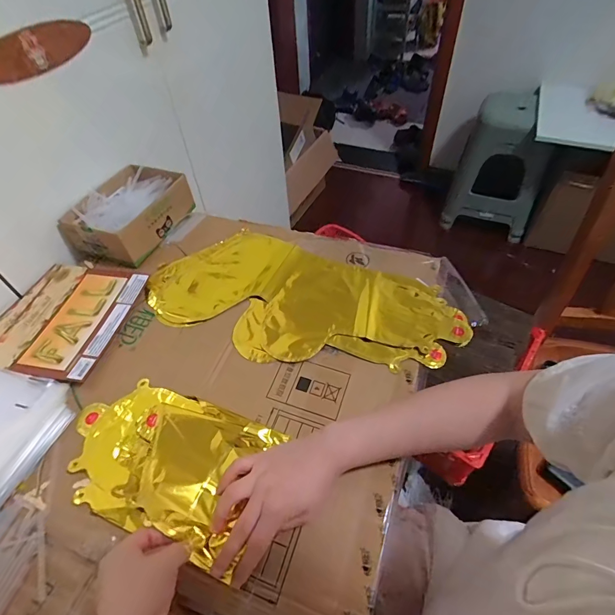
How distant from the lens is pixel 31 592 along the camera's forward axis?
344 mm

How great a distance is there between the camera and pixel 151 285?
1.943ft

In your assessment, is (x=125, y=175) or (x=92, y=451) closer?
(x=92, y=451)

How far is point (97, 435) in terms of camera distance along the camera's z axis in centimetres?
43.6

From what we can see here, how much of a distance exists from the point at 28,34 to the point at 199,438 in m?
0.579

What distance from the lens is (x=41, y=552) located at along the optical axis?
1.200 ft

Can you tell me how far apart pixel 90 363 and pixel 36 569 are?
224mm

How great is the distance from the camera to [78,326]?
532 mm

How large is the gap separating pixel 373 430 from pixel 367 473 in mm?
59

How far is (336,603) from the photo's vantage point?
1.107 ft

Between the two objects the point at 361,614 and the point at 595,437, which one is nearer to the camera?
the point at 595,437

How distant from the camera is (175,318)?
545 mm

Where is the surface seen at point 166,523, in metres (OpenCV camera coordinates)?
(-0.135, 0.206, 0.356)

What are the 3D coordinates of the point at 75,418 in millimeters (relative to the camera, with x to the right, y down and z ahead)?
(-282, 135, 454)

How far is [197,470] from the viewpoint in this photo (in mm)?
401

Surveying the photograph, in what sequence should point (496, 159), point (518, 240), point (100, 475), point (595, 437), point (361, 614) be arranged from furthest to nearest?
point (518, 240) > point (496, 159) > point (100, 475) > point (361, 614) > point (595, 437)

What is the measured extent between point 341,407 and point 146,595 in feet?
0.836

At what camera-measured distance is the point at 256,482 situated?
1.199ft

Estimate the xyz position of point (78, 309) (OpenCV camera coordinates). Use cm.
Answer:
(-34.1, 0.4, 55.5)

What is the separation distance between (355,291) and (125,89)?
64.0cm

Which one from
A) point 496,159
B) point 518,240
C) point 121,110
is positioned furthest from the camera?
point 518,240

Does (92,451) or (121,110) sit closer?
(92,451)

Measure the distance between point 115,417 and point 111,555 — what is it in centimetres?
16.8
